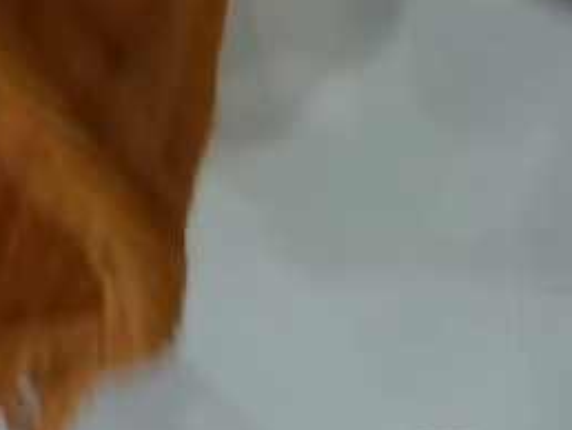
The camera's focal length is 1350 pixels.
The spot at (x=457, y=1) lies at roughly twenty-nine centimetres from the camera.
The spot at (x=400, y=116) lies at roughly thirty-two centimetres from the camera.
The spot at (x=280, y=207) lies at roughly thirty-eight centimetres from the camera.
